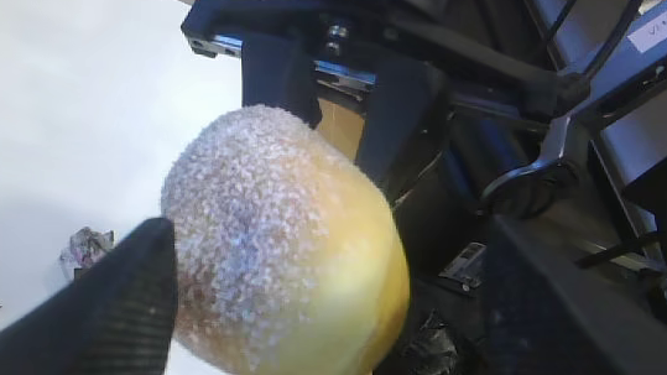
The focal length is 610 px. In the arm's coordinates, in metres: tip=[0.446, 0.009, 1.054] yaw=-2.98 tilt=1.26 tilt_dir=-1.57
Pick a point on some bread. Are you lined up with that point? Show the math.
Bread: pixel (296, 290)
Going straight down, the gripper lands: below the picture
Offset right in the picture ≈ -0.013 m
Offset up in the picture ≈ -0.017 m, ignoring height (the point only appears above the landing spot because of the viewpoint)
Picture right, in the arm's axes = (cos(yaw), sin(yaw)) = (cos(-2.98), sin(-2.98)) = (-0.987, -0.161)
Picture up, in the arm's axes = (-sin(yaw), cos(yaw)) = (0.161, -0.987)
Move = offset right × picture right + offset up × picture up = -0.013 × (-0.987, -0.161) + (-0.017) × (0.161, -0.987) = (0.010, 0.019) m
Goal = tip + move = (0.446, 0.009) + (0.010, 0.019) = (0.456, 0.028) m
Distance to move = √(0.010² + 0.019²) = 0.021 m
Lined up (within 0.02 m)? 0.021 ≥ 0.02, so no
